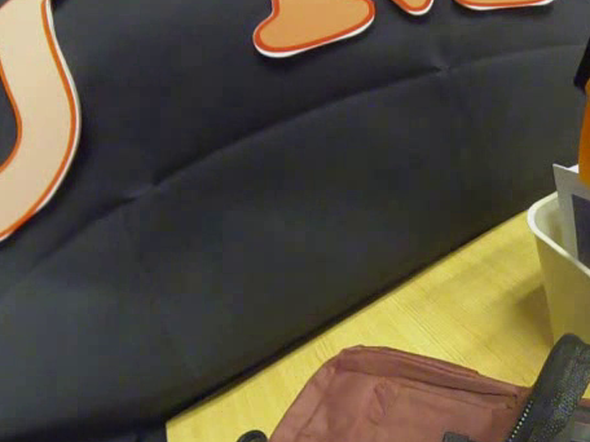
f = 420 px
Estimate how far pixel column 269, row 129 lies from pixel column 370, row 304 in the physical scene.
A) 14.0 cm
B) 32.0 cm
C) 9.2 cm
D) 21.1 cm
B) 32.0 cm
Measure the straight-line distance from pixel column 470, row 231 to pixel column 214, row 191.
A) 52.9 cm
B) 35.7 cm
C) 78.3 cm
B) 35.7 cm
Tell me the distance between the camera and pixel column 269, row 129.
A) 172.4 cm
B) 67.2 cm
C) 107.6 cm
D) 41.9 cm
D) 41.9 cm
Give the range difference of pixel column 215, row 357 relative to pixel column 214, row 191.
A) 8.8 cm
B) 17.8 cm
A) 8.8 cm
Which is closest to the camera between pixel column 470, row 231 and pixel column 184, row 75?
A) pixel column 184, row 75
B) pixel column 470, row 231
A) pixel column 184, row 75
Is pixel column 370, row 304 less than 29 cm from the camera?
A) No
B) Yes
A) No
Determine whether pixel column 309, row 374 is positioned at a distance of less than 20 cm from the camera.
A) No
B) Yes
A) No
